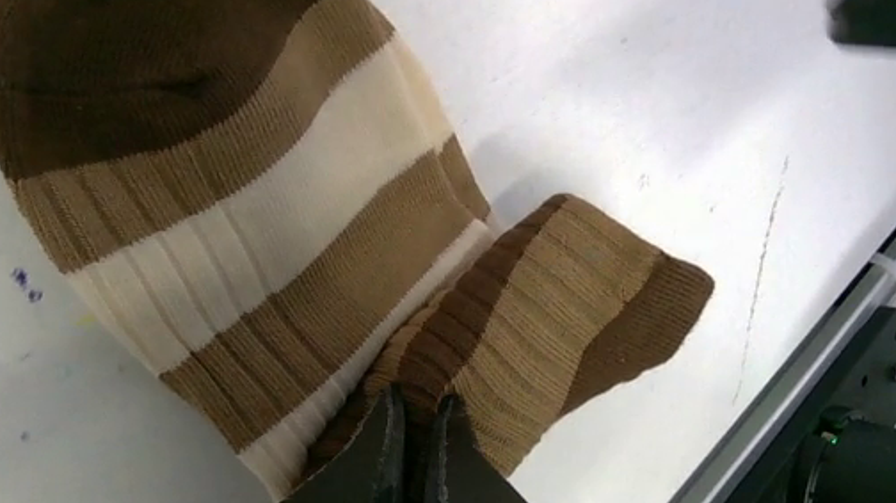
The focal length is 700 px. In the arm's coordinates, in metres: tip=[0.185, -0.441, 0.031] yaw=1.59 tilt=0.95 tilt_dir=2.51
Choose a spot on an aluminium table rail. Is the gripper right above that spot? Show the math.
Aluminium table rail: pixel (820, 345)
Spot straight below the gripper: (367, 385)
Offset right in the picture ≈ 0.246 m
Offset up in the picture ≈ -0.020 m (measured in the arm's xy plane; from this camera angle, the point appears above the landing spot)
Picture right, in the arm's axes = (cos(yaw), sin(yaw)) = (cos(1.59), sin(1.59)) = (-0.019, 1.000)
Picture up, in the arm's axes = (-sin(yaw), cos(yaw)) = (-1.000, -0.019)
Move = offset right × picture right + offset up × picture up = 0.246 × (-0.019, 1.000) + (-0.020) × (-1.000, -0.019) = (0.015, 0.246) m
New position = tip + move = (0.185, -0.441) + (0.015, 0.246) = (0.200, -0.195) m
Distance to move = √(0.015² + 0.246²) = 0.246 m
Lined up (within 0.02 m)? 0.246 ≥ 0.02, so no
